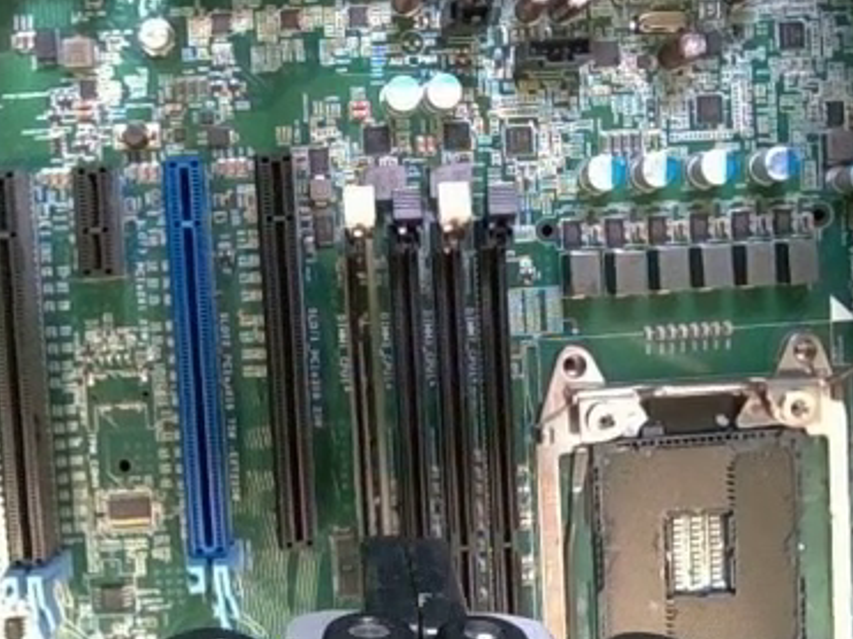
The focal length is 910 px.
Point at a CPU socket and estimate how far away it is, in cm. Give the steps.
Pixel: (700, 534)
Edges: (536, 530), (851, 516)
Size in the image = √((851 − 536)² + (530 − 516)²) = 315 px
Physical size ≈ 7.8 cm
Depth = focal length × physical size / size in the image = 910 × 7.8 / 315 = 22.5 cm
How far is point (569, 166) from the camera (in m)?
0.213
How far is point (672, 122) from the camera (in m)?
0.214
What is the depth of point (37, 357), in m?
0.210
